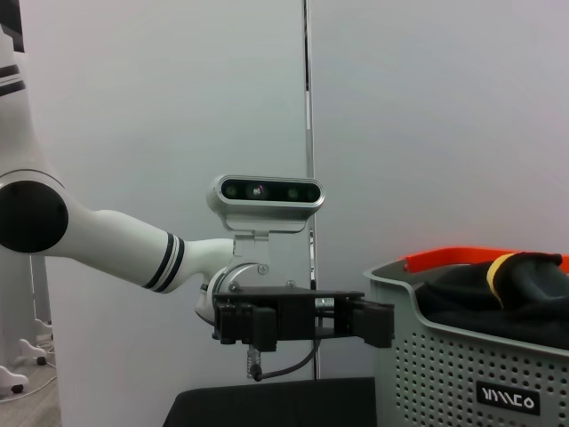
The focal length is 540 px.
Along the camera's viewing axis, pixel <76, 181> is 74.2 centimetres out.
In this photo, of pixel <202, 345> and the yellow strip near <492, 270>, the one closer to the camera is the yellow strip near <492, 270>.
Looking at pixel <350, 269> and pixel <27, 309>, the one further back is pixel <27, 309>.
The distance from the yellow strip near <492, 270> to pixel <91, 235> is 35.1 centimetres.
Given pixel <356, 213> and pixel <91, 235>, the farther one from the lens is pixel <356, 213>.
